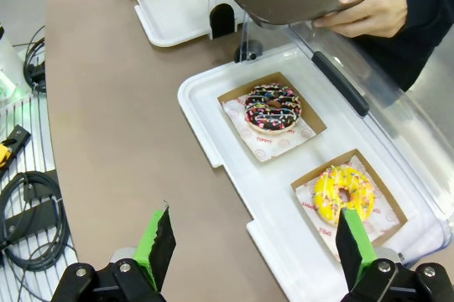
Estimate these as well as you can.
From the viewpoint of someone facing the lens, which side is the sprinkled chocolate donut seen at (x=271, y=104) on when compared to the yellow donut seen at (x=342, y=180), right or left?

Right

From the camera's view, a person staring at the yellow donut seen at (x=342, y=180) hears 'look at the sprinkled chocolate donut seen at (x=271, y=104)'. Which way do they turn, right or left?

Left

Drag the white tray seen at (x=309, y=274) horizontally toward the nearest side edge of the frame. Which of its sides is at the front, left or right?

Right

